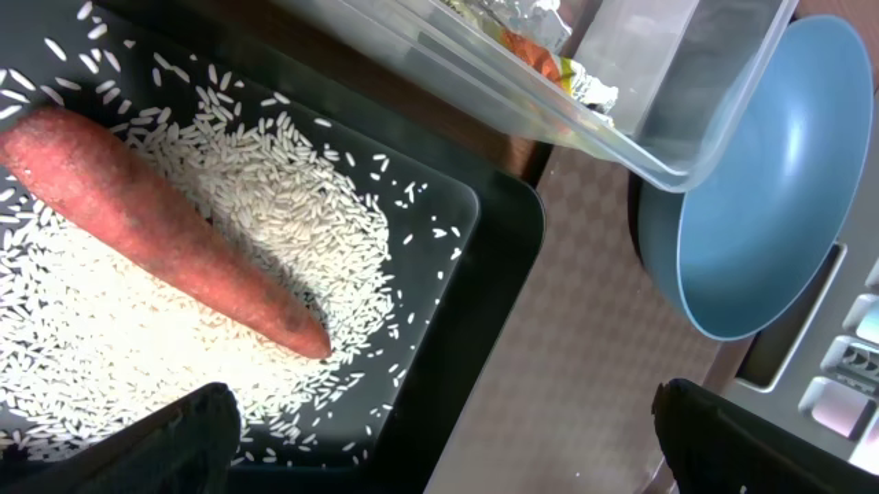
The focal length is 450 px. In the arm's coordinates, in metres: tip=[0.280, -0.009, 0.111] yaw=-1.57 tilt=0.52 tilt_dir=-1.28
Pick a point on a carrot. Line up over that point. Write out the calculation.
Carrot: at (65, 157)
Spot straight below the gripper: (309, 251)
Gap right in the picture ≈ -0.071 m
Gap up in the picture ≈ 0.046 m
Picture right, in the arm's axes = (cos(yaw), sin(yaw)) = (cos(-1.57), sin(-1.57)) = (0.001, -1.000)
Picture up, in the arm's axes = (-sin(yaw), cos(yaw)) = (1.000, 0.001)
Move = gap right × picture right + gap up × picture up = -0.071 × (0.001, -1.000) + 0.046 × (1.000, 0.001) = (0.046, 0.071) m
Goal = tip + move = (0.280, -0.009) + (0.046, 0.071) = (0.326, 0.062) m
Distance to move = √(0.046² + 0.071²) = 0.085 m
Lined up before the move (within 0.02 m)? 0.085 ≥ 0.02, so no
